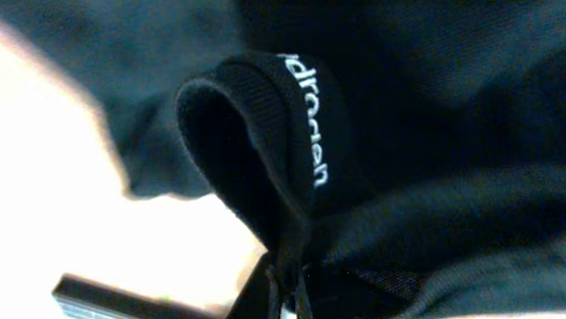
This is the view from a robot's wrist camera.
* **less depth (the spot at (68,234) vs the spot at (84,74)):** the spot at (84,74)
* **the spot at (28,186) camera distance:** 9.2 inches
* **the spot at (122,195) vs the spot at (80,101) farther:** the spot at (122,195)
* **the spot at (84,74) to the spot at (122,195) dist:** 3.7 inches
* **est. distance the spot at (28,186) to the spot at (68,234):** 2.2 inches
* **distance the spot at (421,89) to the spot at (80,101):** 6.4 inches
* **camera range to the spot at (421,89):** 4.9 inches
